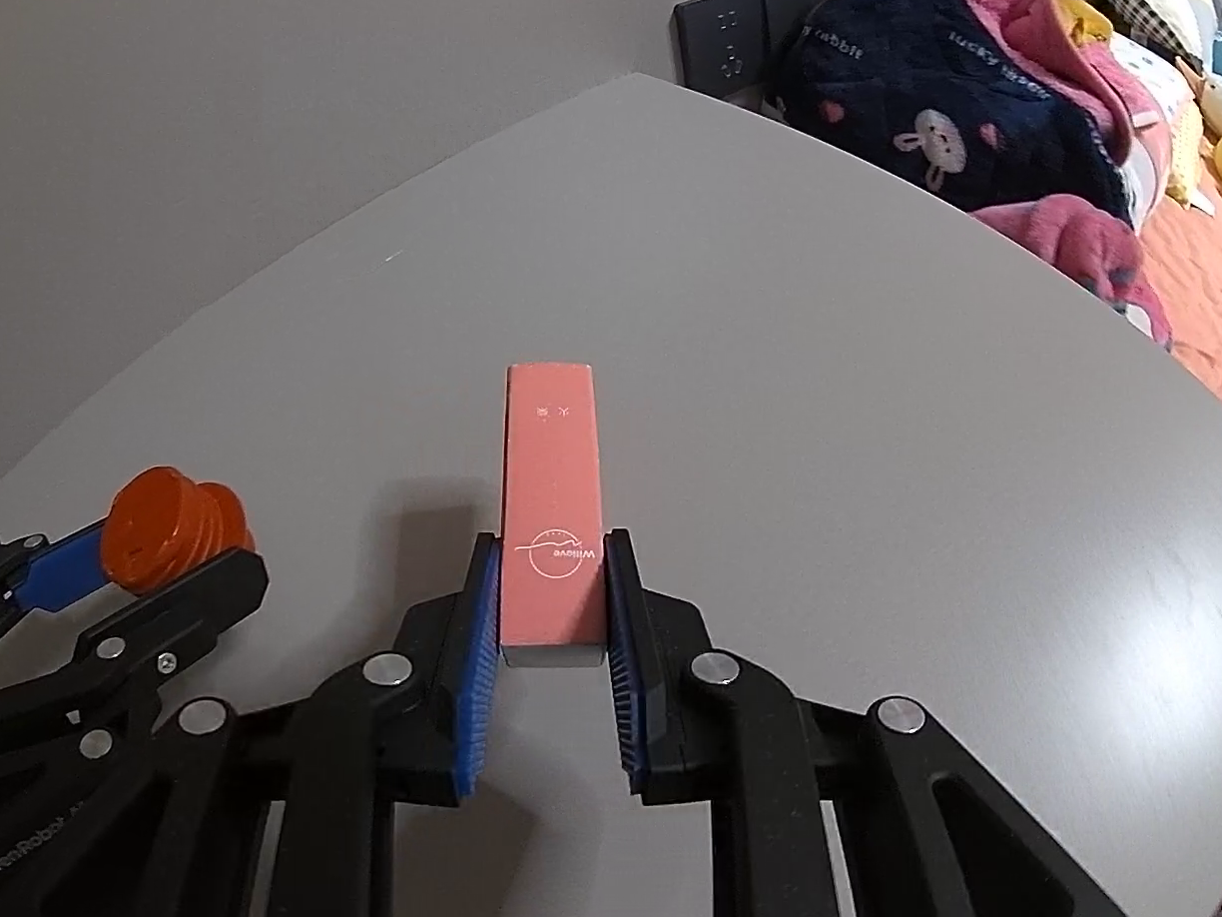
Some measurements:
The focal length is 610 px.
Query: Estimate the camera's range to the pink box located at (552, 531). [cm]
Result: 11.7 cm
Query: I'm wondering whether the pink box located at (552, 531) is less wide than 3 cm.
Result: yes
